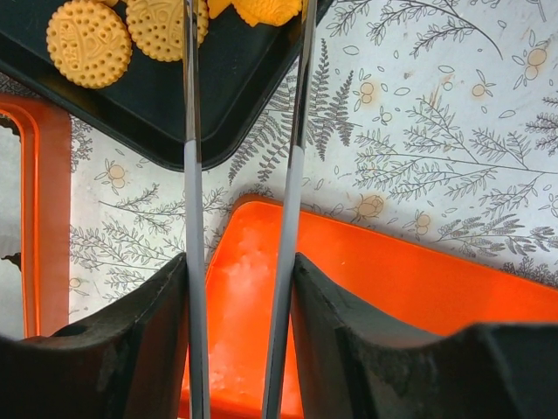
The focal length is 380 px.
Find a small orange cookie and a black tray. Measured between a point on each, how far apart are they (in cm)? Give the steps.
Small orange cookie: pixel (88, 41), depth ≈ 22.0 cm
Black tray: pixel (134, 109), depth ≈ 24.4 cm
Offset in the image plane ≈ 4.0 cm
Depth offset = 24.4 − 22.0 = 2.4 cm
Straight-line distance = √(offset in the image plane² + depth offset²) = √(4.0² + 2.4²) = 4.7 cm
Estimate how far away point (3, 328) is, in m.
0.290
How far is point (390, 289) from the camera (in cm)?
30.3
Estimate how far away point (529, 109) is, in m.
0.263
